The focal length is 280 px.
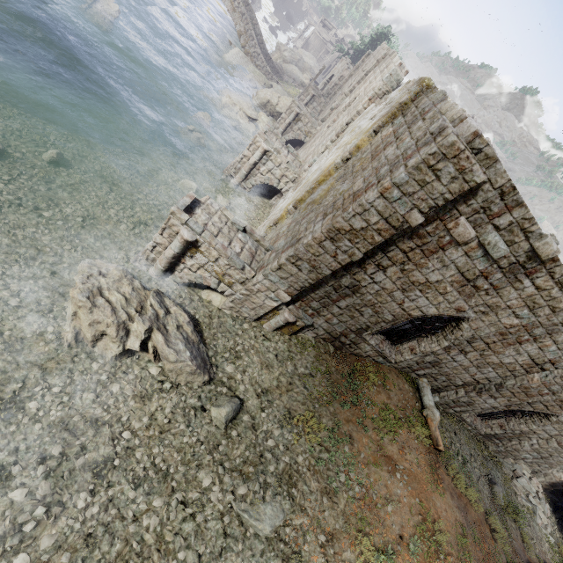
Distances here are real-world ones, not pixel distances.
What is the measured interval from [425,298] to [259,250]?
5.96 m

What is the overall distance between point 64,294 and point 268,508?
821 centimetres

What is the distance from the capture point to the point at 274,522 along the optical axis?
7008mm

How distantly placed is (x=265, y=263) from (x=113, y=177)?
334 inches

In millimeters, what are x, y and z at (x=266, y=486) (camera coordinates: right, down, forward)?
(-411, 5484, 7516)

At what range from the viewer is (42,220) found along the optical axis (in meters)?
9.37

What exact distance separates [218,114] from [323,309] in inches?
789

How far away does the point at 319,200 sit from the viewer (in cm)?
1084

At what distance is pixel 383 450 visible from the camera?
915 centimetres

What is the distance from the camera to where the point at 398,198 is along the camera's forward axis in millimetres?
6758

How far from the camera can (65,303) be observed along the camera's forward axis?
26.9 ft

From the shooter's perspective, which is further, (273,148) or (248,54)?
(248,54)

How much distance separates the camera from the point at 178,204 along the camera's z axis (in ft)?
28.8

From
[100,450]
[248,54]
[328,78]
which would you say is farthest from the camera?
[328,78]

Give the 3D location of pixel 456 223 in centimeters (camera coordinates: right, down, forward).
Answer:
(445, -146, 713)

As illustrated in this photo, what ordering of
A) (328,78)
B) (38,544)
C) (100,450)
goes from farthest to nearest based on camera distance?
1. (328,78)
2. (100,450)
3. (38,544)

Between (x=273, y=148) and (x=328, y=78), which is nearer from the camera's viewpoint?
(x=273, y=148)

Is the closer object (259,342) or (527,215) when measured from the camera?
(527,215)

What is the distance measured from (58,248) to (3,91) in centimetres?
846

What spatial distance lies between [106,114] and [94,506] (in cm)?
1707

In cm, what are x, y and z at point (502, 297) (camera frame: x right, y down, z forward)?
(658, 48, 838)

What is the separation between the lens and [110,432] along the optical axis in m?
6.84

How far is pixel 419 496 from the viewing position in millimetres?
8414
